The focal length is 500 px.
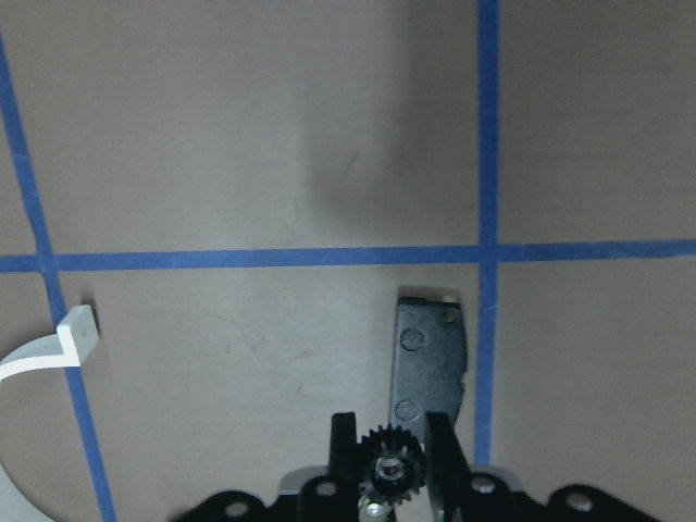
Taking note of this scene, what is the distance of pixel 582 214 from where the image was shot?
263mm

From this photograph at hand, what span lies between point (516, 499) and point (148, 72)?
0.24 metres

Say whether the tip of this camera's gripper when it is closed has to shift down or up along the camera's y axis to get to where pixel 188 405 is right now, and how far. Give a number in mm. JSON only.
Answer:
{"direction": "down", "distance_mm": 29}

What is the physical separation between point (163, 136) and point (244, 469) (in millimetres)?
206

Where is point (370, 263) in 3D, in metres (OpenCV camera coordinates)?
(0.011, 0.000, 0.275)

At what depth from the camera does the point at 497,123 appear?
0.25m

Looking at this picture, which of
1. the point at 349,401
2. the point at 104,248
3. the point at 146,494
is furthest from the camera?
the point at 146,494

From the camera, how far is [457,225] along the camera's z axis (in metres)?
0.27

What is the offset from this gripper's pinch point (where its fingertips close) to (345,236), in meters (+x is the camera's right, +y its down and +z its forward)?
(-0.015, -0.072, 0.110)

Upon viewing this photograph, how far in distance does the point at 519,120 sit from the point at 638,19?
0.226 feet

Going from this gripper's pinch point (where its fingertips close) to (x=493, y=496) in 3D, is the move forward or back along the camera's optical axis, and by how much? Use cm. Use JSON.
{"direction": "back", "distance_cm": 5.2}

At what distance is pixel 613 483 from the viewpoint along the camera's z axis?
31.4 cm

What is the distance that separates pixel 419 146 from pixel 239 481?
0.23 meters

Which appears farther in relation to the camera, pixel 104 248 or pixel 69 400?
pixel 69 400

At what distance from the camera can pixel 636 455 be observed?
0.31m

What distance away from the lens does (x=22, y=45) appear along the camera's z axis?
0.808 ft

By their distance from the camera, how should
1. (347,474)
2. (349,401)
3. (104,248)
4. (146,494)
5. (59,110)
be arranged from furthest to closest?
(146,494) → (349,401) → (104,248) → (59,110) → (347,474)

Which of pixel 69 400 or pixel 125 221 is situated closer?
pixel 125 221

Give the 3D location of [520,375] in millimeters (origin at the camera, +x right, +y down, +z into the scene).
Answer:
(98, 65, 293)

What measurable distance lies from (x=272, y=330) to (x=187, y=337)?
50mm

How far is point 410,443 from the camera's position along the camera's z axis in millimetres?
157

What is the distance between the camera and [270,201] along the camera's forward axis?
0.27 metres

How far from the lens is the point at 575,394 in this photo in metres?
0.29

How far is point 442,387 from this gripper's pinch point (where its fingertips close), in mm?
132

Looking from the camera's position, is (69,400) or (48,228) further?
(69,400)

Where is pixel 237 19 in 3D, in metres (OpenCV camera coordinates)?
(-0.054, -0.116, 0.240)
